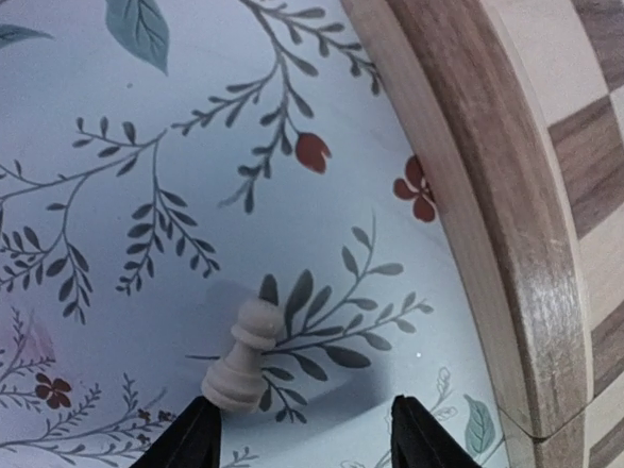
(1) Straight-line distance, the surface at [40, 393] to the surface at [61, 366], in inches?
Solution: 0.6 inches.
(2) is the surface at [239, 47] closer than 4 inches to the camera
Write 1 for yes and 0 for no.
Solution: 1
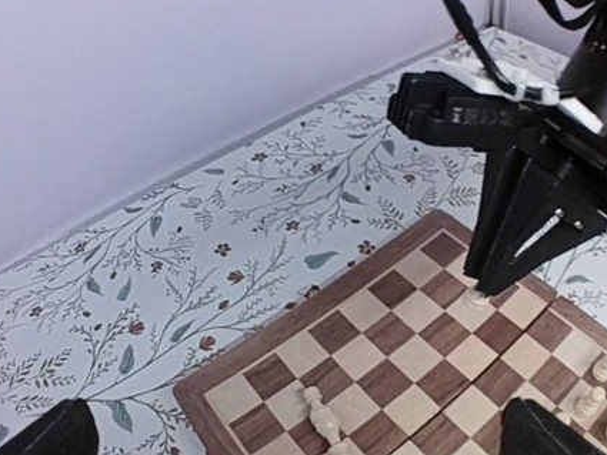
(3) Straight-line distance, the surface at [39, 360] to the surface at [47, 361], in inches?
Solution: 0.4 inches.
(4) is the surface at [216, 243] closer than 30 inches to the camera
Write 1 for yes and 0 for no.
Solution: 1
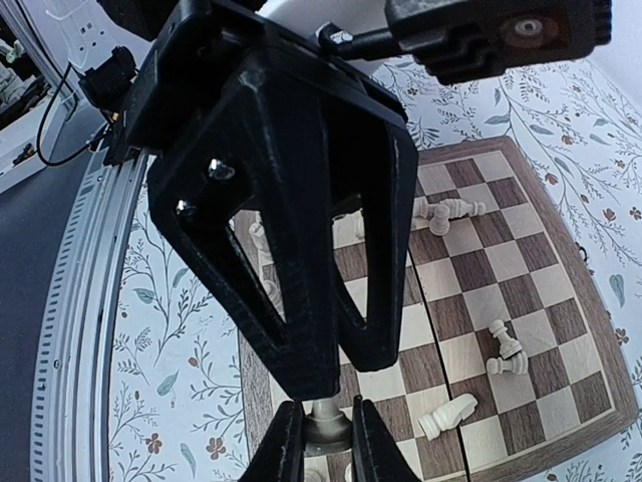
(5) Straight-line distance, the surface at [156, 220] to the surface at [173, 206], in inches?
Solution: 0.4 inches.
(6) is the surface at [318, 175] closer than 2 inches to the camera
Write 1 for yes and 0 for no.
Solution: 0
